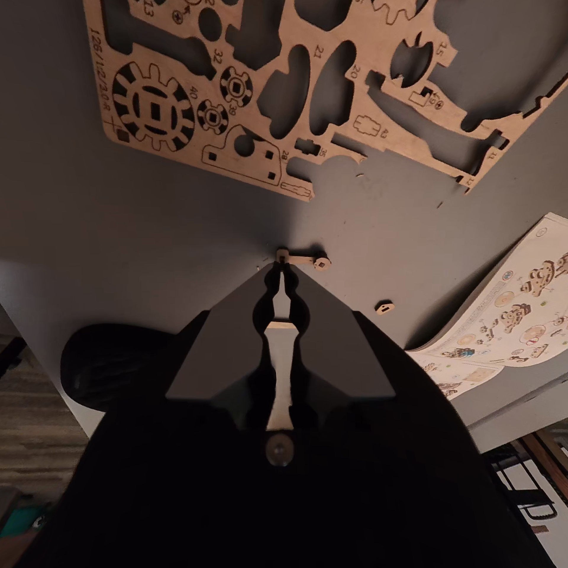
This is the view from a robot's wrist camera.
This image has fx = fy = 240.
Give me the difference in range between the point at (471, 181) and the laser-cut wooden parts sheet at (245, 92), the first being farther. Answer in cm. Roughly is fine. about 3 cm
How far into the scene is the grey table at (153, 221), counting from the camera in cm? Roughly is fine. about 14 cm
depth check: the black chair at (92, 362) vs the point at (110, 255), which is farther the black chair at (92, 362)
